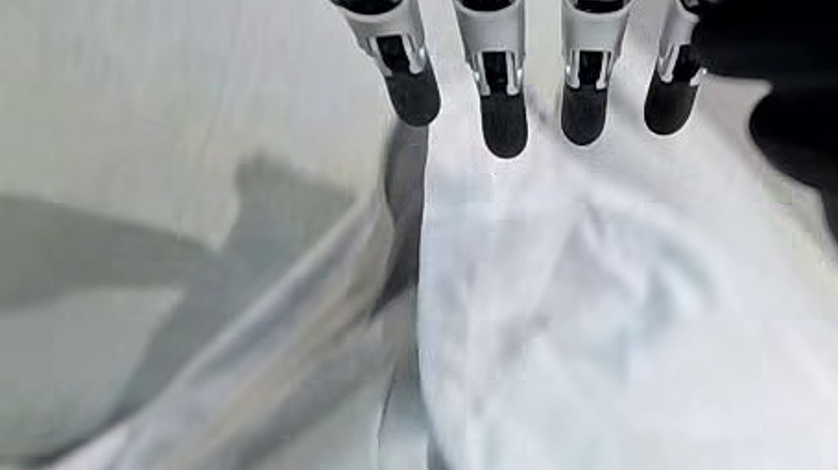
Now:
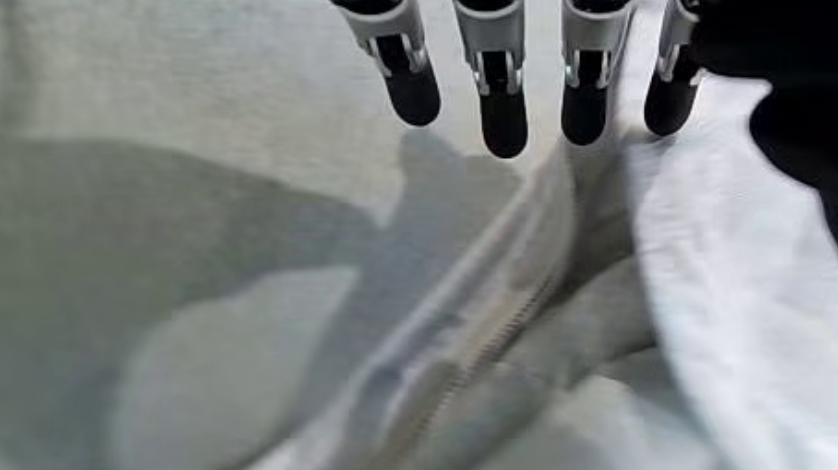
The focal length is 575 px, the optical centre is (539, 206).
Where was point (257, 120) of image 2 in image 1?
[63, 109]
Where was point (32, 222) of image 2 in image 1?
out of view
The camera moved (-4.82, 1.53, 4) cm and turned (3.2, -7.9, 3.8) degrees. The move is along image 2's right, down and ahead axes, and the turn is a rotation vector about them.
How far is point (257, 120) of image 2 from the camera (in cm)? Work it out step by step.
Same point in image 1: (63, 109)
Lens distortion: small
Corrected for the turn = (63, 109) rotated by (-3.2, 7.9, -3.8) degrees = (182, 175)
Parallax in x = 182 - 257 = -75 px
Pixels from centre = 182 - 539 = -357 px
Depth = (focal length × move right - pixels from centre × move ahead) / parallax = (575 × (-4.82) - (-357) × 4) / (-75) = (-2771.5 - (-1428)) / (-75) = -1343.5 / (-75) = 17.9 cm
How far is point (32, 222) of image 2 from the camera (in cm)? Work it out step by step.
Same point in image 1: out of view, so can't triangulate
Depth ≈ 14.8 cm
